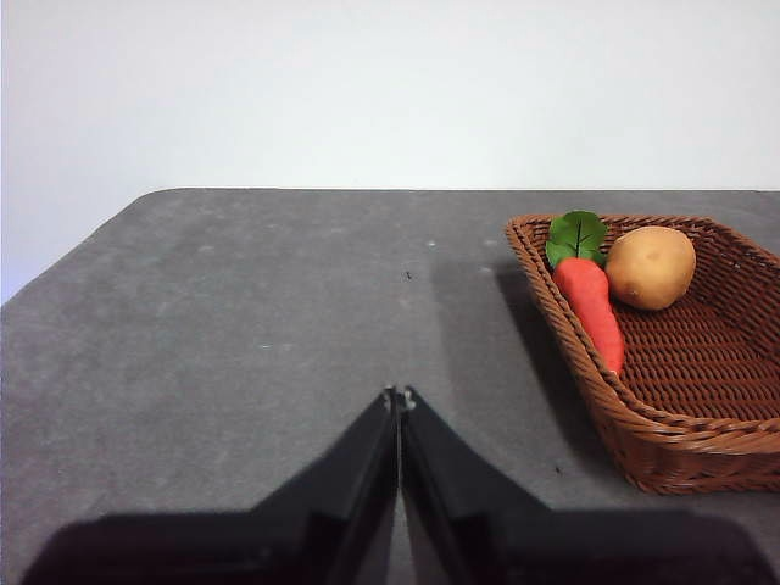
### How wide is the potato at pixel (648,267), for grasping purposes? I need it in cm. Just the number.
6.6

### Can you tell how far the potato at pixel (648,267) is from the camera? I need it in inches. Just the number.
16.2

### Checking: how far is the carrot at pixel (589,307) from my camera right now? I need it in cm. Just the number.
38.6

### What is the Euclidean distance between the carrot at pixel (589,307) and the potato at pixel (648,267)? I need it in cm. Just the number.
6.6

